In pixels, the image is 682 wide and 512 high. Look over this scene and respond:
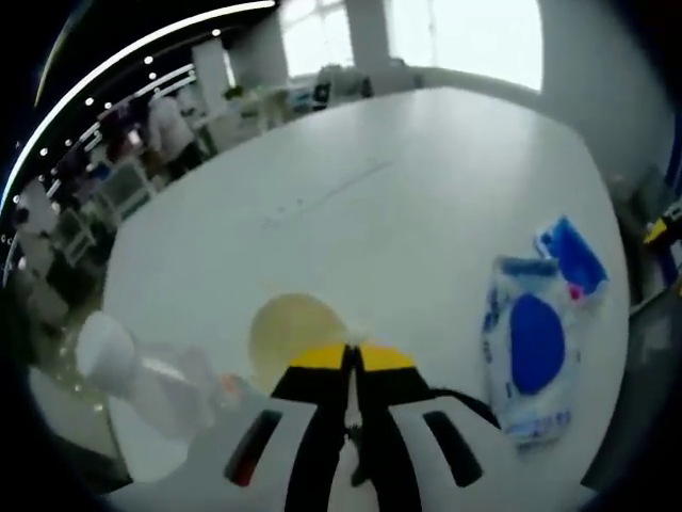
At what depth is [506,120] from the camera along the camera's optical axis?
0.723 metres

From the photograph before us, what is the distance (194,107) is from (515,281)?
5.766m

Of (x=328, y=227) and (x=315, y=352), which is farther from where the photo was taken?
(x=328, y=227)

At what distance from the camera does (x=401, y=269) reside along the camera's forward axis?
0.853ft

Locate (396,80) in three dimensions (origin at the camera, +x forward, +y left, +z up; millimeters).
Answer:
(1185, -320, 1140)

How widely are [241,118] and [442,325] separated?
2836 millimetres

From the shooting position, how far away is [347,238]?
30.5cm

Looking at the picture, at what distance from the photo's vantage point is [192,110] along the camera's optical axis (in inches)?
132.70

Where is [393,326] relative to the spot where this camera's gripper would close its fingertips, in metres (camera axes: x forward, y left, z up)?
(0.088, -0.047, -0.025)

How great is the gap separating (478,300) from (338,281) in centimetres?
16.2

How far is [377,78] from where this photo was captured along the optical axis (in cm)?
110.8

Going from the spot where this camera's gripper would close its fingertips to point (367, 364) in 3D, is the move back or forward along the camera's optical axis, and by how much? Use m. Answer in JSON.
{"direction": "back", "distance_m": 0.038}

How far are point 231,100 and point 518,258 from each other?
3.493 m

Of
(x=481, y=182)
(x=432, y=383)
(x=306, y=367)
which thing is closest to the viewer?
(x=306, y=367)

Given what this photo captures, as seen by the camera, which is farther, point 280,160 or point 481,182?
point 280,160

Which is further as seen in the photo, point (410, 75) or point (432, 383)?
point (410, 75)

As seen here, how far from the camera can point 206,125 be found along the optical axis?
74.67 inches

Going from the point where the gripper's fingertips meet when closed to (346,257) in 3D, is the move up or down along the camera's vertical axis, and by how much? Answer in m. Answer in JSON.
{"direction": "up", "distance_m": 0.042}

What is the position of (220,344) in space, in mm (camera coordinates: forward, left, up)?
(215, 149, -108)

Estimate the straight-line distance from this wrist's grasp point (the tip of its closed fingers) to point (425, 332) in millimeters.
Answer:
115

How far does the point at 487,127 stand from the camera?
24.23 inches

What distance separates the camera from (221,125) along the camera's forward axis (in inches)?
78.82

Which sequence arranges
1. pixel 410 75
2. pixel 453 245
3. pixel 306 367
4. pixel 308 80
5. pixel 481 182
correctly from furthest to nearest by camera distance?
pixel 308 80, pixel 410 75, pixel 481 182, pixel 453 245, pixel 306 367

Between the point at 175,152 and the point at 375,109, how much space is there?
194.5 cm

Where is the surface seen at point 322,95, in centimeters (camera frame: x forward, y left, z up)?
(195.5, 28.1, 161.4)

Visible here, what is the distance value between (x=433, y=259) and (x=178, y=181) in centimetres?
83.9

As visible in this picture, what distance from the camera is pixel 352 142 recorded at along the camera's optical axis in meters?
0.553
